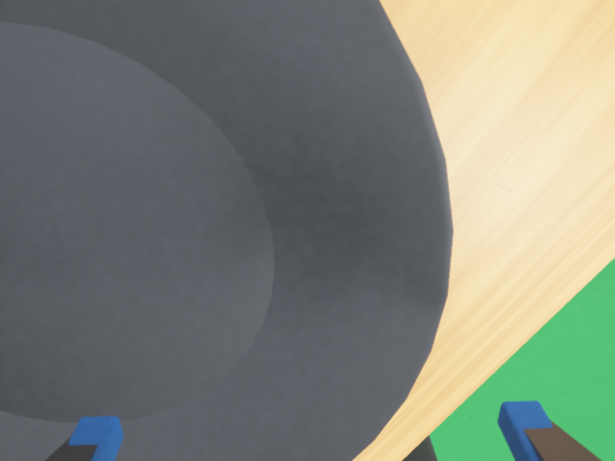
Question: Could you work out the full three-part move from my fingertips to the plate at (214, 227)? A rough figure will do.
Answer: 30 millimetres left; 31 millimetres up; 51 millimetres forward

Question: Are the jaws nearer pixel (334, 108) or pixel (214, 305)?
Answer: Pixel (214, 305)

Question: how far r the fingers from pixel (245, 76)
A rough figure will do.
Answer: Approximately 93 millimetres

